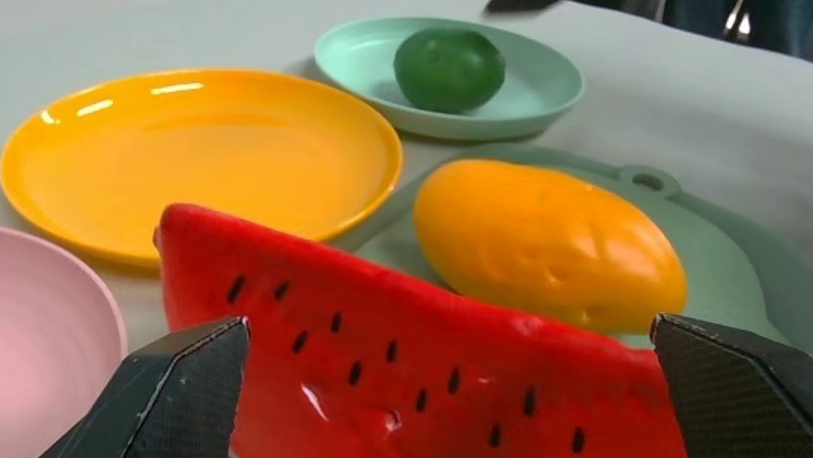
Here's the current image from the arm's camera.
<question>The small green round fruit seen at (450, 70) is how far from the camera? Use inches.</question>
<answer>14.5 in</answer>
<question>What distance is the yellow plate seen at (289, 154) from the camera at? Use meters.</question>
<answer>0.342 m</answer>
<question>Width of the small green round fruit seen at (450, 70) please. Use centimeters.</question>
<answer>7.0 cm</answer>
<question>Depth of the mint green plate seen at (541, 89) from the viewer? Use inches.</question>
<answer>17.1 in</answer>
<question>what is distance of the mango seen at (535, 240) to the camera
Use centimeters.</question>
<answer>21.7 cm</answer>
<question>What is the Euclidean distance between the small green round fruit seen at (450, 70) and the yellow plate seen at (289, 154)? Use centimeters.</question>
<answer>11.4 cm</answer>
